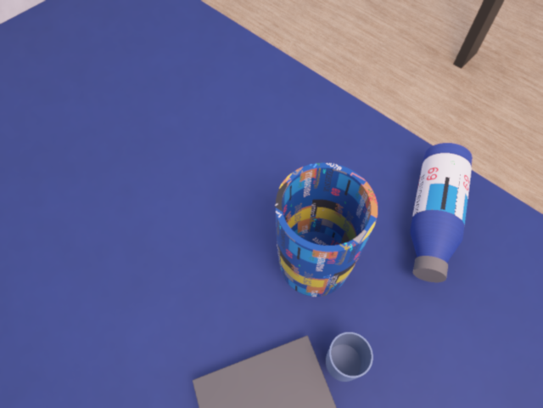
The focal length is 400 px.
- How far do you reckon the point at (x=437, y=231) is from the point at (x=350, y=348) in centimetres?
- About 13.7 centimetres
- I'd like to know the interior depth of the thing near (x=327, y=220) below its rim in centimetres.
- About 11.5 centimetres
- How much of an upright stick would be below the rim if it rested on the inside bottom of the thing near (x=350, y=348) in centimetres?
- About 4.2 centimetres
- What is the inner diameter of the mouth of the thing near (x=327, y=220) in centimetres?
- About 6.9 centimetres
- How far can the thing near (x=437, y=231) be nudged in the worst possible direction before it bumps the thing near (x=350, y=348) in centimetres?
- About 8.9 centimetres
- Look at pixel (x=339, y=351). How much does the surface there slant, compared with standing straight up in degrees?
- About 90 deg
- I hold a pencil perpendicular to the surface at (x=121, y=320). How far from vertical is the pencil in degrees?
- About 0 deg
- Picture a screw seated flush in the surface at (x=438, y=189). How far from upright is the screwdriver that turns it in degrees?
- About 25 deg
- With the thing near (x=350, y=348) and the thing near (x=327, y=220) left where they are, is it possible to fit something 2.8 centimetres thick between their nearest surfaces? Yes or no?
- Yes
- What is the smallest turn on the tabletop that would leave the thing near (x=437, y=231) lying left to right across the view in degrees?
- About 71 deg
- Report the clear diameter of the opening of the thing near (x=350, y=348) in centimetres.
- About 3.3 centimetres
